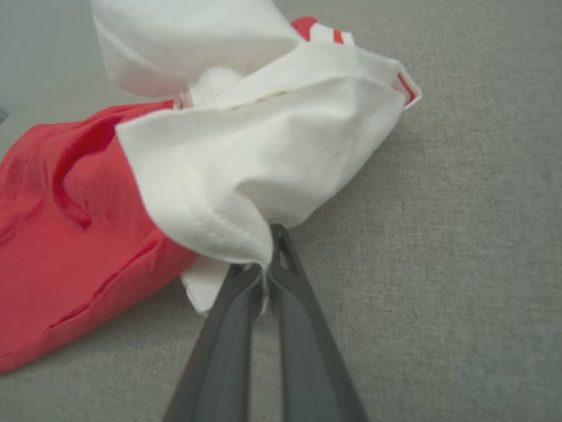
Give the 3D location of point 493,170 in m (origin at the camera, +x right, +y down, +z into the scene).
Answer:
(0.093, -0.018, 0.133)

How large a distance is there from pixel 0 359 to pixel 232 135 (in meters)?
0.208

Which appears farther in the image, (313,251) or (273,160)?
(313,251)

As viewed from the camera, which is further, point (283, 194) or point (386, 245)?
point (386, 245)

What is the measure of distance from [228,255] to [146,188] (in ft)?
0.098

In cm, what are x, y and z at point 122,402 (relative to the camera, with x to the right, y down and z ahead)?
(-7.6, 9.2, 13.0)

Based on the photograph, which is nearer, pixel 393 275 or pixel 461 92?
pixel 393 275

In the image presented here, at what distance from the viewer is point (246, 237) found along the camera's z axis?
78mm

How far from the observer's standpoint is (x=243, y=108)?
8.3 cm

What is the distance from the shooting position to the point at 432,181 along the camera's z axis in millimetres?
138

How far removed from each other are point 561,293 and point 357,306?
6.9 cm

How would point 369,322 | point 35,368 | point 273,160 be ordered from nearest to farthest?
point 273,160
point 369,322
point 35,368

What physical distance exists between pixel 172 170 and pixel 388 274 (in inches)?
3.69

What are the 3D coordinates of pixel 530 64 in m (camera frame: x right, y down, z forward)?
(0.137, -0.081, 0.163)

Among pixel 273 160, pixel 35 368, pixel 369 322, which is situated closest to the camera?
pixel 273 160

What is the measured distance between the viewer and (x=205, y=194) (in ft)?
0.247

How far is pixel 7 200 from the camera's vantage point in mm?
214

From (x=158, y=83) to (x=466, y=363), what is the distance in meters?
0.149

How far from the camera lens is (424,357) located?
0.107 meters

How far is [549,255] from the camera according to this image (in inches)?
4.37

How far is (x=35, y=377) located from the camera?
152mm

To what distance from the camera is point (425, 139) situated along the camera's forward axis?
0.151 meters

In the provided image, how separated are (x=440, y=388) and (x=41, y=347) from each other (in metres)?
0.195
